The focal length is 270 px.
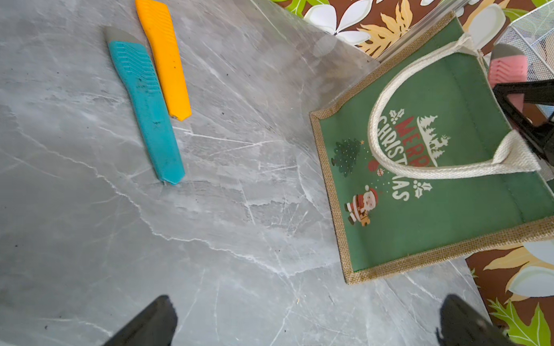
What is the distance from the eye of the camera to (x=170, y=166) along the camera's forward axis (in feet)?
0.862

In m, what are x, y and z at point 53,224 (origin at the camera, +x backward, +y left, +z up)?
(-0.208, 0.154, -0.033)

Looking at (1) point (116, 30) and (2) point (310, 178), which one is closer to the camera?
(1) point (116, 30)

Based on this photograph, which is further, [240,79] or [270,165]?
[240,79]

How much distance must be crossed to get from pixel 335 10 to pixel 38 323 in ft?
2.237

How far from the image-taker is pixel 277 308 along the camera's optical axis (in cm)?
28.1

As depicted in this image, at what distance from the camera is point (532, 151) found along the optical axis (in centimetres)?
21.6

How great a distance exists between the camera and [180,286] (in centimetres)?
23.9

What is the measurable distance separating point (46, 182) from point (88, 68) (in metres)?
0.108

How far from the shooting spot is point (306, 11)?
0.599 meters

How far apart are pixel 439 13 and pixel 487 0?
0.110m

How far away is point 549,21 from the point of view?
480mm

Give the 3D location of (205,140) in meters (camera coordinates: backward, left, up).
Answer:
(-0.305, 0.077, 0.034)

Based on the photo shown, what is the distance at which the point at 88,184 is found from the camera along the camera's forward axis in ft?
0.752

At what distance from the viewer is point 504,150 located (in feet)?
0.713

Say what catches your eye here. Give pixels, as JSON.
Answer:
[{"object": "rope handle", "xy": [443, 169]}]

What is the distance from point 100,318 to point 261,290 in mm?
131

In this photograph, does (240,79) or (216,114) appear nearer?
(216,114)
